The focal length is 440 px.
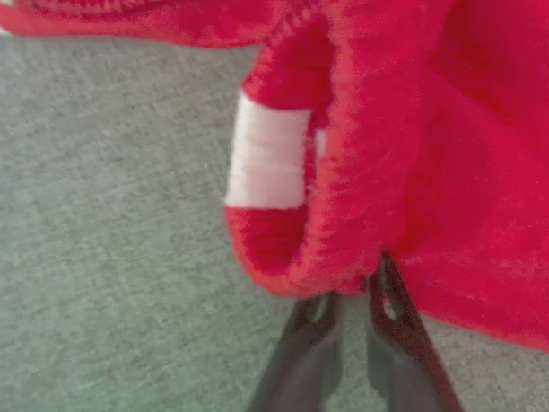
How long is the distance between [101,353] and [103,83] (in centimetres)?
5.6

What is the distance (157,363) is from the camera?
0.306ft

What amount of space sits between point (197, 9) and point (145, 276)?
0.176ft

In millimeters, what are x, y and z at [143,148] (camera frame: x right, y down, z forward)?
(-27, -12, 100)

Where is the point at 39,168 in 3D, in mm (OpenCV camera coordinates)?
(-48, -8, 101)

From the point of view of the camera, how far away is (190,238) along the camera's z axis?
0.096 m

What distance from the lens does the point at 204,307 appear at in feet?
0.308

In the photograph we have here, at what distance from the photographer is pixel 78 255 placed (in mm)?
97

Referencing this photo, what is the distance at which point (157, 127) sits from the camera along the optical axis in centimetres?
10.1

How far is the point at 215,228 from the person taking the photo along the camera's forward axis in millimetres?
96

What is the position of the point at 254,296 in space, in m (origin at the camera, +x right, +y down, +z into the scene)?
(-0.004, 0.019, 0.093)

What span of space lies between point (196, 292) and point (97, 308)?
0.019 meters

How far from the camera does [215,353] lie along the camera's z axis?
9.3cm

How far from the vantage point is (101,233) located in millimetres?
98

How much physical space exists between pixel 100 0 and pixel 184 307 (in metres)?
0.060

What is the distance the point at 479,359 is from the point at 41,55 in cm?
11.5

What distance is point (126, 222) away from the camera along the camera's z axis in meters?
0.098

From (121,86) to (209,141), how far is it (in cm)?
2.3
